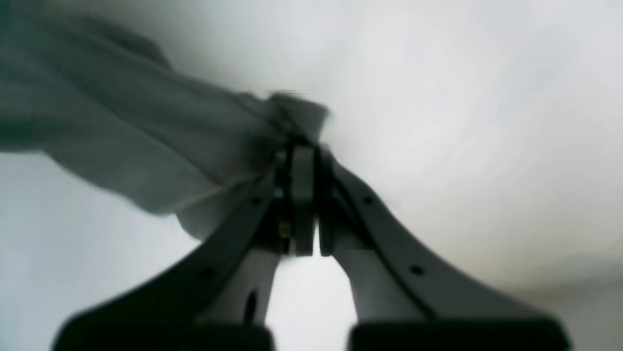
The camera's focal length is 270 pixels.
**Let me know how far beyond the point at x=438, y=282 the point at x=249, y=224 sits along the viewing direction.**
around 2.1 cm

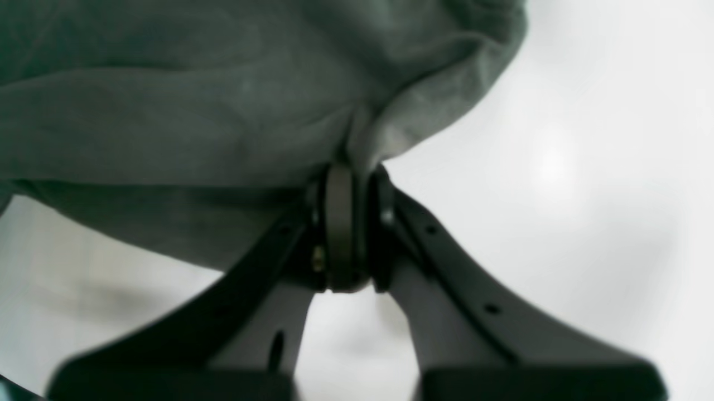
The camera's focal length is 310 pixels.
**Let me know how far beyond the point at x=630, y=331 the point at x=22, y=382 sits along the viewing direction.**
around 3.9 cm

